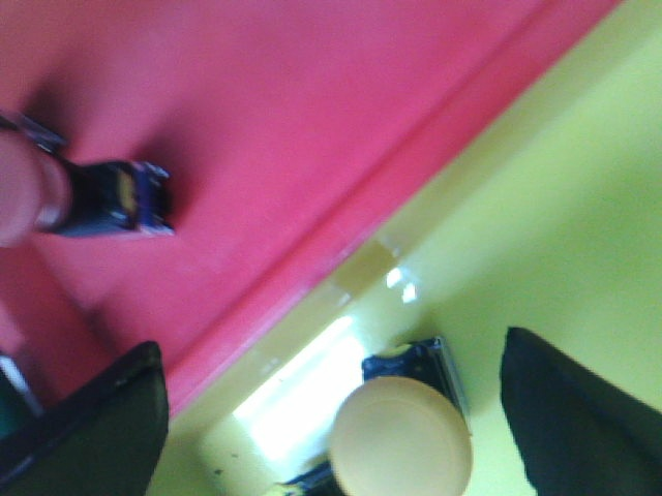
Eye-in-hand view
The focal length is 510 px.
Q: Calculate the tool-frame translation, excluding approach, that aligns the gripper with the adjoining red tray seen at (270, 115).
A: 1.2 inches left, 1.6 inches up
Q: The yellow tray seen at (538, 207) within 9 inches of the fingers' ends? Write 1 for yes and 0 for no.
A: 1
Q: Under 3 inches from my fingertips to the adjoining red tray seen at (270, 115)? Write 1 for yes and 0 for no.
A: 0
